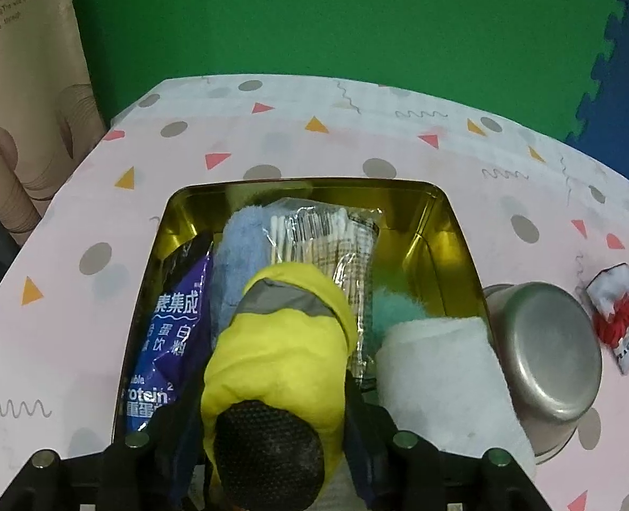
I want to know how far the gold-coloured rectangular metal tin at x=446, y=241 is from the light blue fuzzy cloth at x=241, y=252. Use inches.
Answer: 4.9 in
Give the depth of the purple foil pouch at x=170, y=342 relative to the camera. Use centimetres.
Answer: 13.3 cm
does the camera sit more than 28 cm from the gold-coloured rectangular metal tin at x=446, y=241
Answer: nope
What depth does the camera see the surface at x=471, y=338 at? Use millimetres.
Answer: 117 mm
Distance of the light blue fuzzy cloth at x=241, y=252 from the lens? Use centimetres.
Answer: 18.3 cm
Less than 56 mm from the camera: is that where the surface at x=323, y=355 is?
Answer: nope
